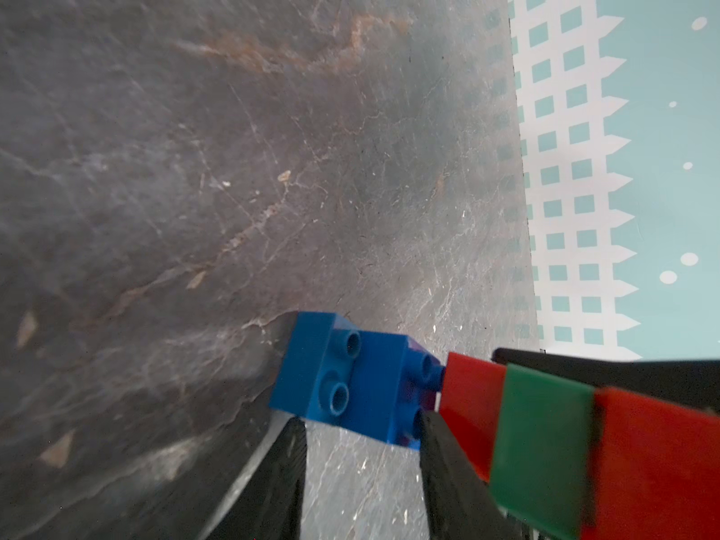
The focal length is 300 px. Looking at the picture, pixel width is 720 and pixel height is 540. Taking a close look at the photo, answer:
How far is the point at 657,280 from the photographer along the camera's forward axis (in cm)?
52.2

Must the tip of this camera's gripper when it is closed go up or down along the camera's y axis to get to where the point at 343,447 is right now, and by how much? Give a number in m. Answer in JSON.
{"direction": "down", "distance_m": 0.023}

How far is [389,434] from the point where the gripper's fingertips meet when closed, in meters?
0.009

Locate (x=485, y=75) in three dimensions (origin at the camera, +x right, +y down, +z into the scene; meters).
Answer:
(0.157, -0.228, 0.371)

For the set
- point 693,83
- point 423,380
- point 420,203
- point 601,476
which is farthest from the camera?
point 693,83

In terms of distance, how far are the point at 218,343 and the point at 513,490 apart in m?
0.09

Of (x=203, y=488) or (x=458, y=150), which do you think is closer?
(x=203, y=488)

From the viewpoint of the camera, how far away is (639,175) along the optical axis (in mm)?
507

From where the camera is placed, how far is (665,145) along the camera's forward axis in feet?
1.58

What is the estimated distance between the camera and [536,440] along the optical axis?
83mm

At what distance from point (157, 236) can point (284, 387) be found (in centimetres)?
5.7

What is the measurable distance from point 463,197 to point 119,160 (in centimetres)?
25.6

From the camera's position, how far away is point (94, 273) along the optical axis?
68mm

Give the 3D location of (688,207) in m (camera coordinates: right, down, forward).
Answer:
(0.528, -0.094, 0.481)

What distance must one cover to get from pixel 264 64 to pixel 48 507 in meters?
0.13

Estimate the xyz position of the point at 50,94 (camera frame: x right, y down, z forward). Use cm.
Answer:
(-6.6, -3.5, 6.3)

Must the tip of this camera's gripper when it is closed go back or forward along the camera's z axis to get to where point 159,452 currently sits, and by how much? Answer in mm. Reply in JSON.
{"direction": "back", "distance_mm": 20}

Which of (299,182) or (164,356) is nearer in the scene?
(164,356)

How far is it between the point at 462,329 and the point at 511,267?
0.22 metres

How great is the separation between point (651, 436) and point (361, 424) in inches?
2.82

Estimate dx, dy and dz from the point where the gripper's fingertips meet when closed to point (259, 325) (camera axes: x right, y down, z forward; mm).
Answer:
(-33, -31, 4)

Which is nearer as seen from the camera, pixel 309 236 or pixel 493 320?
pixel 309 236

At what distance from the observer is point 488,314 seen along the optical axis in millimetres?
321

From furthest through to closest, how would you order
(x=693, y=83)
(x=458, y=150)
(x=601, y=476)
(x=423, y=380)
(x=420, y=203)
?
(x=693, y=83) → (x=458, y=150) → (x=420, y=203) → (x=423, y=380) → (x=601, y=476)

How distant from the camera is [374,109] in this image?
0.533 feet

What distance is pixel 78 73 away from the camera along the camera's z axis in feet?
0.22

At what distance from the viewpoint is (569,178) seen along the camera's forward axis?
0.57 metres
